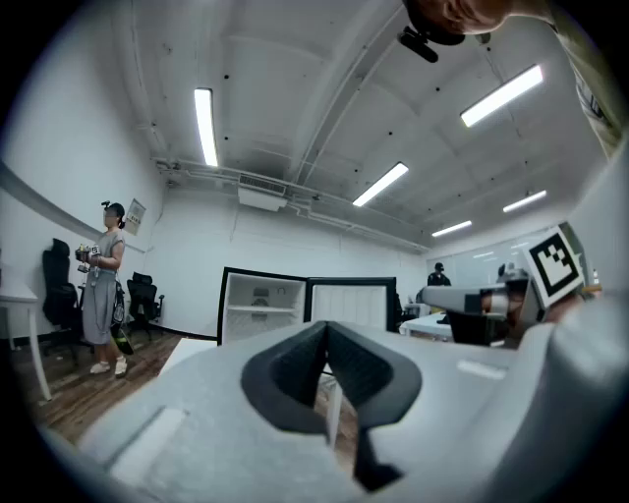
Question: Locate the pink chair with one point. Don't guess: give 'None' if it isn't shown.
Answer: None

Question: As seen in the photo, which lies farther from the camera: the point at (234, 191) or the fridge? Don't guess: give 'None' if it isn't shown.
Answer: point at (234, 191)

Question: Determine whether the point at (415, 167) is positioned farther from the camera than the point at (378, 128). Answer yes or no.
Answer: yes

